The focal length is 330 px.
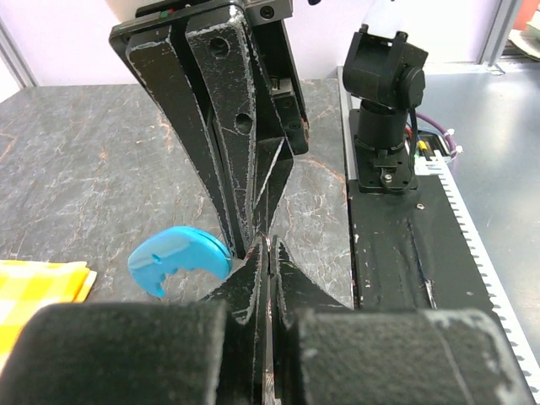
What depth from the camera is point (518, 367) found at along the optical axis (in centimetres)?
24.0

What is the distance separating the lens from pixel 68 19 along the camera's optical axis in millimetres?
679

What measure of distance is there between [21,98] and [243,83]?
78.8 centimetres

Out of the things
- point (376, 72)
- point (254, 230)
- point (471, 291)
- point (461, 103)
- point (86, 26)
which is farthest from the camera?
point (86, 26)

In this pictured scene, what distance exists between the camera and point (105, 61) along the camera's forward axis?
2.391 feet

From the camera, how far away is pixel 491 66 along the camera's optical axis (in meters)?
0.642

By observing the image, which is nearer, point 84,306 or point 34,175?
point 84,306

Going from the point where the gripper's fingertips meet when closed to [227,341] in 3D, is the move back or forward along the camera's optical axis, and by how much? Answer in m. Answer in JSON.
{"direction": "back", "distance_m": 0.111}

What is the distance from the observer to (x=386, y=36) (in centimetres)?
34.9

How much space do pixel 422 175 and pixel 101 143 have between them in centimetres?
48.5

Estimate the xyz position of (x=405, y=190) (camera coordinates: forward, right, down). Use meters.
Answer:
(0.390, 0.154, -0.016)

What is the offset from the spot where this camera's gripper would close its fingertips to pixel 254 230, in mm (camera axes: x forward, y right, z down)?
(16, -9, -5)

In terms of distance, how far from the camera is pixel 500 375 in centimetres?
3.0

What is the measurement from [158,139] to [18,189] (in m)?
0.204

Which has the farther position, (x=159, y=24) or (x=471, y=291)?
(x=471, y=291)

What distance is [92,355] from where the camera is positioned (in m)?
0.030

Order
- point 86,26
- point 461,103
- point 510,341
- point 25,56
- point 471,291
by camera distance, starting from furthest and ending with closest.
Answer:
point 25,56 → point 86,26 → point 461,103 → point 471,291 → point 510,341

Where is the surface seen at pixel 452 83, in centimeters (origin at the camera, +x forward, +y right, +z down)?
(60.2, 32.6, -21.9)

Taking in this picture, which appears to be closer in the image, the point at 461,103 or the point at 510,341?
the point at 510,341

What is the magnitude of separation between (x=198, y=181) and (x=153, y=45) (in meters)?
0.320

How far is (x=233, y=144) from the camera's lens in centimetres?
14.8

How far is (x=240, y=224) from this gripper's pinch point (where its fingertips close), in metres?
0.022

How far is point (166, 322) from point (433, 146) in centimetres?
49.8

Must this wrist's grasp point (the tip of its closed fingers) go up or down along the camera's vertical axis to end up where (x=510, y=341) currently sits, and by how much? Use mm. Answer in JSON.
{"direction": "down", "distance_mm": 92}

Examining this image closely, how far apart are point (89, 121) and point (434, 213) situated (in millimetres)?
584

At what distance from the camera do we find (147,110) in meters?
0.607

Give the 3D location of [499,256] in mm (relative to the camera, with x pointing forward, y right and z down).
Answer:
(322, 220, 52)
